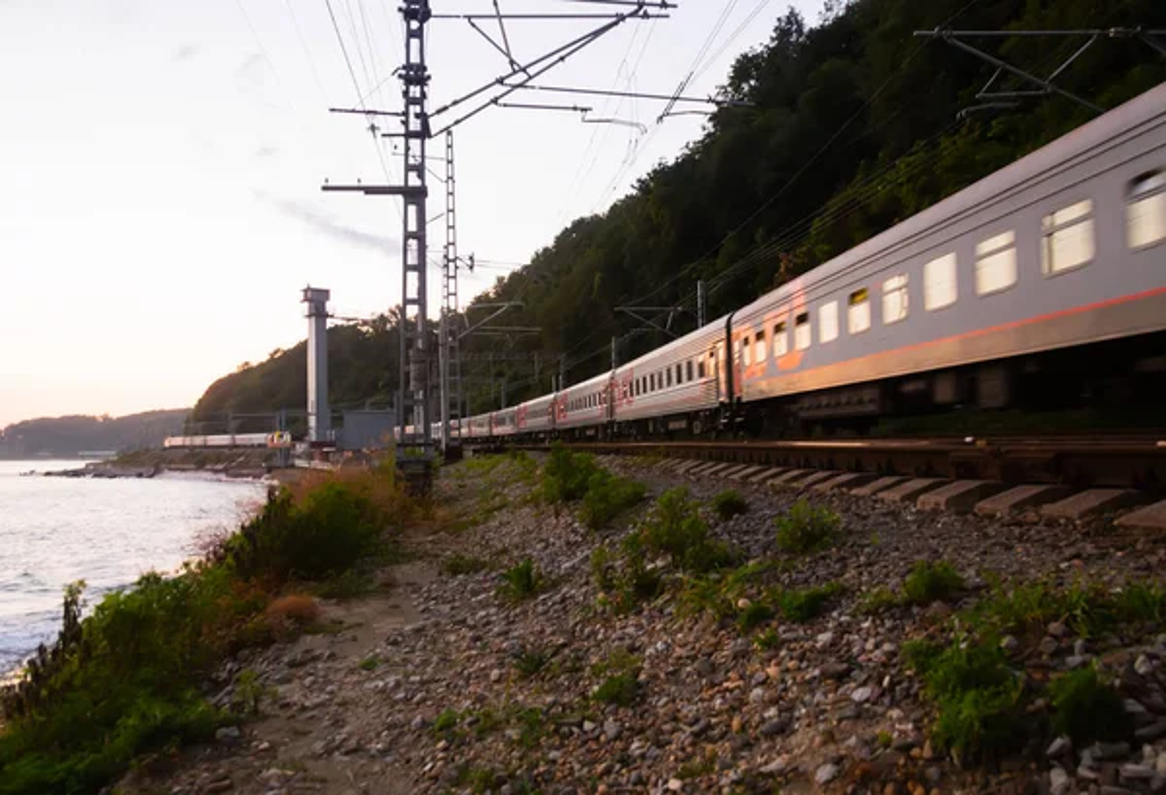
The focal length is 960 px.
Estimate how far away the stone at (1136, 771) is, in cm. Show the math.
Endpoints: (1118, 770), (1155, 772)
Physical size ≈ 12.7 cm
Size in pixels = √((1155 − 1118)² + (772 − 770)²) = 37 px
Depth = focal length × physical size / size in pixels = 960 × 12.7 / 37 = 329.5 cm
